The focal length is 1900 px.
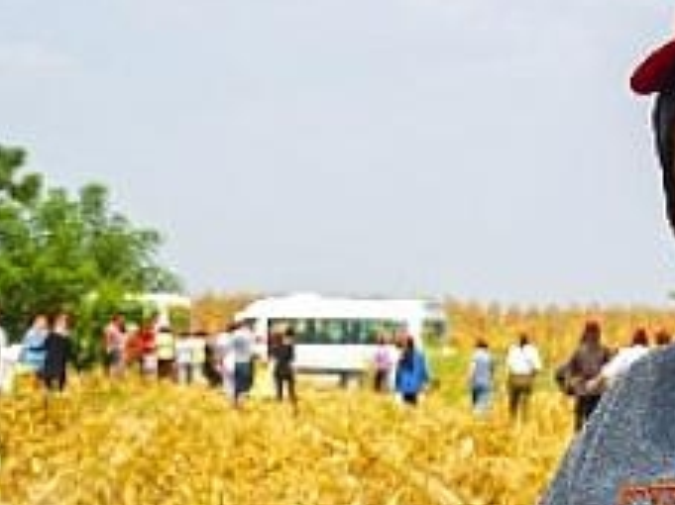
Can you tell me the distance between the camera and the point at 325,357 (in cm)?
5364

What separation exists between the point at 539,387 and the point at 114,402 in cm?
2105

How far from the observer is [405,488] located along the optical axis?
13.5 m

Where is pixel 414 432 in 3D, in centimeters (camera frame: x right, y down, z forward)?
(78, 184, 1938)

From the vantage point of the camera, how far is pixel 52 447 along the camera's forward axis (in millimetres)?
16637

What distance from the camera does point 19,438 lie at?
16.7m

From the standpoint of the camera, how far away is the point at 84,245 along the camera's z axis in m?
57.3

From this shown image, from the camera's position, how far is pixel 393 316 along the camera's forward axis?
61.2m

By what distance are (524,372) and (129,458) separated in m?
12.2

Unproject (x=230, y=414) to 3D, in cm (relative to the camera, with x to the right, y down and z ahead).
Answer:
(-136, 205, 2391)

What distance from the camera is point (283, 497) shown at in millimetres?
13066

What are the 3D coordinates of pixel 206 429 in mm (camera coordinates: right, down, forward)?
(-1350, 1822, 19457)

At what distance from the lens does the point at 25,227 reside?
183 ft

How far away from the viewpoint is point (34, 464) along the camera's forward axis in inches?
573
